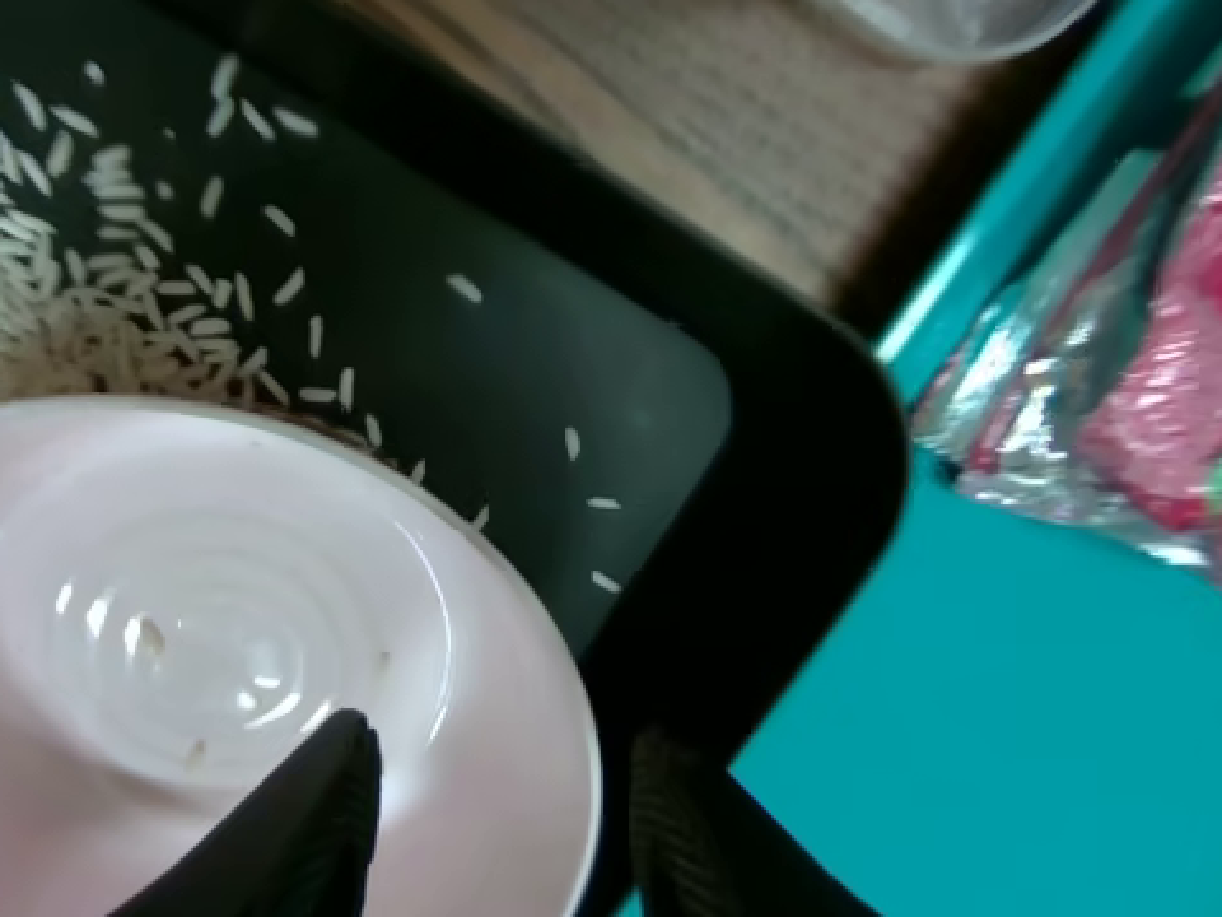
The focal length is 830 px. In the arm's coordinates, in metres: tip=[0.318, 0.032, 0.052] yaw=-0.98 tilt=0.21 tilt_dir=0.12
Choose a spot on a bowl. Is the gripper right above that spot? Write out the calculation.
Bowl: pixel (44, 620)
Spot straight below the gripper: (477, 598)
Error right in the picture ≈ -0.071 m
Error up in the picture ≈ -0.004 m
Picture right, in the arm's axes = (cos(yaw), sin(yaw)) = (cos(-0.98), sin(-0.98)) = (0.557, -0.830)
Picture up, in the arm's axes = (-sin(yaw), cos(yaw)) = (0.830, 0.557)
Move = error right · picture right + error up · picture up = -0.071 · (0.557, -0.830) + (-0.004) · (0.830, 0.557) = (-0.043, 0.057) m
Goal = tip + move = (0.318, 0.032) + (-0.043, 0.057) = (0.275, 0.089) m
Distance to move = √((-0.043)² + 0.057²) = 0.071 m
Lined up (within 0.02 m)? 0.071 ≥ 0.02, so no
